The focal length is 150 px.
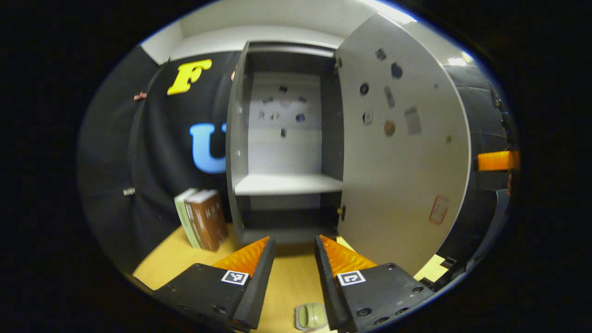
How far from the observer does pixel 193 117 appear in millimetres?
685

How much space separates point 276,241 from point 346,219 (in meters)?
0.240

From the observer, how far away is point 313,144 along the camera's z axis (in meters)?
0.717

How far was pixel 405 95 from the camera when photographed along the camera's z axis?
7.41 inches

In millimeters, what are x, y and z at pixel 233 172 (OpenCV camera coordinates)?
(-179, 14, 410)

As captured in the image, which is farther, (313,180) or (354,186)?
(313,180)

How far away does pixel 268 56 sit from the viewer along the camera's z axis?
43.4 centimetres

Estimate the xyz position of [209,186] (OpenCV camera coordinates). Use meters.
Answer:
(-0.493, 0.118, 0.754)

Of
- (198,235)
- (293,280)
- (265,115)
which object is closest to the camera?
(293,280)

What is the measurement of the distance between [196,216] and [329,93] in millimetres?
781

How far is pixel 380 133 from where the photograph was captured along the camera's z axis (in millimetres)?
284

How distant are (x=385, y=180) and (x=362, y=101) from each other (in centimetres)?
24.1

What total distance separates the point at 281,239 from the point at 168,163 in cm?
79.8

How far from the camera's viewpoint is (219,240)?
0.490 m

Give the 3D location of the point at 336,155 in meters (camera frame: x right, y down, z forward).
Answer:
(0.162, -0.054, 0.543)

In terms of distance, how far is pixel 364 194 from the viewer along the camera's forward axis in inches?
13.85

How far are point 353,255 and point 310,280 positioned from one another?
1.357 ft

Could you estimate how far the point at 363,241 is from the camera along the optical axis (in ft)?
1.079

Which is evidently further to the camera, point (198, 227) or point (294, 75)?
point (294, 75)

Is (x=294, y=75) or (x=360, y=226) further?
(x=294, y=75)

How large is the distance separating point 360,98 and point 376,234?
0.403m

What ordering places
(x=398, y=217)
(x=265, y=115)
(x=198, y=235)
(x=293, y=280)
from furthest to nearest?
(x=265, y=115), (x=198, y=235), (x=293, y=280), (x=398, y=217)

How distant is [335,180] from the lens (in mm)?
552
